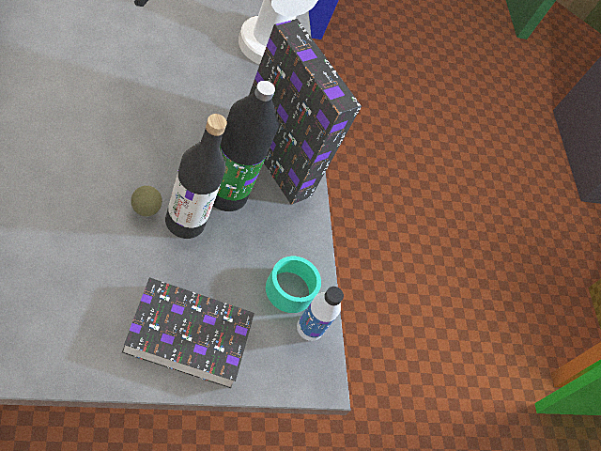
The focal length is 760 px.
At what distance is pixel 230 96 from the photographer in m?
1.61

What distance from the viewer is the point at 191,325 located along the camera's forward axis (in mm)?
1278

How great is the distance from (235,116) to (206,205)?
0.16m

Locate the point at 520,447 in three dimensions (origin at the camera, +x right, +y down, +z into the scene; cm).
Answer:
(69.3, 69.9, 241.2)

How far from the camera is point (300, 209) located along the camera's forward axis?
1.51m

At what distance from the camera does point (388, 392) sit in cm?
237.5

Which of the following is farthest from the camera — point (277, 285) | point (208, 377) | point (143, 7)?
point (143, 7)

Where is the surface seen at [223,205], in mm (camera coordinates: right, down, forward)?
(-146, -38, 1442)

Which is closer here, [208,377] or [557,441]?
[208,377]

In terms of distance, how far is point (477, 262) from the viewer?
2749 mm

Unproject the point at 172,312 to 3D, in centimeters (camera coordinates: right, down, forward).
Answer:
(-21.7, 14.7, 128.0)

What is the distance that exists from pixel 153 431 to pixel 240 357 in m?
0.95

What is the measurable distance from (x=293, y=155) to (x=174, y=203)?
0.25m

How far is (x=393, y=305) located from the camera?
2.55 m

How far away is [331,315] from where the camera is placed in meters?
1.29

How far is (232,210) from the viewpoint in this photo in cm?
146.2

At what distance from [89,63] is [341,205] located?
1317mm

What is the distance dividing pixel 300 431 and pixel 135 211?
1.10m

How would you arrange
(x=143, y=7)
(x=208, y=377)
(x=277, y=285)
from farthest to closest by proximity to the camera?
1. (x=143, y=7)
2. (x=277, y=285)
3. (x=208, y=377)

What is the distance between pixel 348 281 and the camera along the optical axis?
2.54m

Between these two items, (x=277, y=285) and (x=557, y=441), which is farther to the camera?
(x=557, y=441)

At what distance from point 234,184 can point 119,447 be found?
102.0cm
